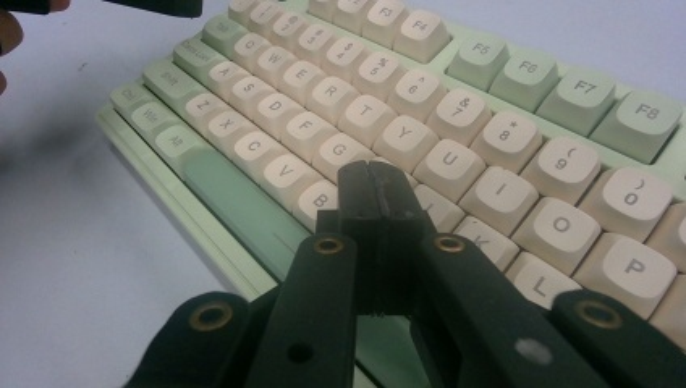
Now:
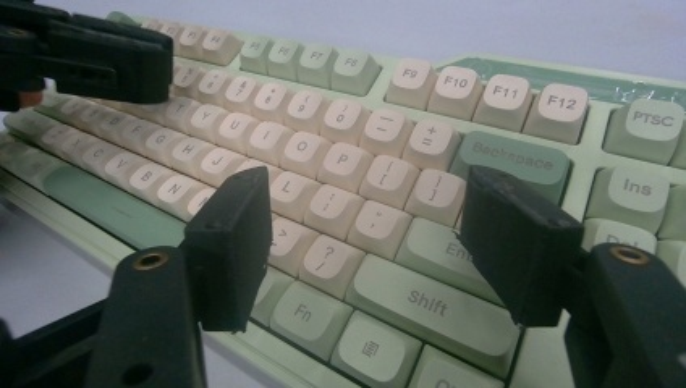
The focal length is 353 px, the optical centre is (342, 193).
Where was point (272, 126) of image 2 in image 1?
[509, 178]
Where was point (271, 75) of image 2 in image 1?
[490, 92]
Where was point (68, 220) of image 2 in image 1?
[204, 223]
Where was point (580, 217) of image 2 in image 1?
out of view
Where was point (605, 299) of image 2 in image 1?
on the gripper
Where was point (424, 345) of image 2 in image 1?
out of view
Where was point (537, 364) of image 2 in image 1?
out of view
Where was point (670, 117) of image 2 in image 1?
out of view
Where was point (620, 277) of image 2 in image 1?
on the gripper
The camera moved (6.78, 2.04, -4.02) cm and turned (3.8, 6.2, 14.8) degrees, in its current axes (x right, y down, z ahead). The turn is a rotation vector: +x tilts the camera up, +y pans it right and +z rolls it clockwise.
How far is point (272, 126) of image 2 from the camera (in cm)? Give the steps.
In image 1: (509, 178)
Lens distortion: small
Corrected for the turn = (509, 178) rotated by (-3.8, -6.2, -14.8) degrees = (458, 166)
Parallax in x = 458 − 272 = 186 px
Pixels from centre = 458 − 342 = 116 px
Depth = (focal length × move right − pixels from centre × move ahead) ÷ parallax = (353 × 6.78 − 116 × (-4.02)) ÷ 186 = (2393.34 − (-466.32)) ÷ 186 = 2859.66 ÷ 186 = 15.4 cm
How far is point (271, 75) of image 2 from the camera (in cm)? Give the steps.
In image 1: (490, 92)
Lens distortion: small
Corrected for the turn = (490, 92) rotated by (-3.8, -6.2, -14.8) degrees = (419, 92)
Parallax in x = 419 − 271 = 148 px
Pixels from centre = 419 − 342 = 77 px
Depth = (focal length × move right − pixels from centre × move ahead) ÷ parallax = (353 × 6.78 − 77 × (-4.02)) ÷ 148 = (2393.34 − (-309.54)) ÷ 148 = 2702.88 ÷ 148 = 18.3 cm
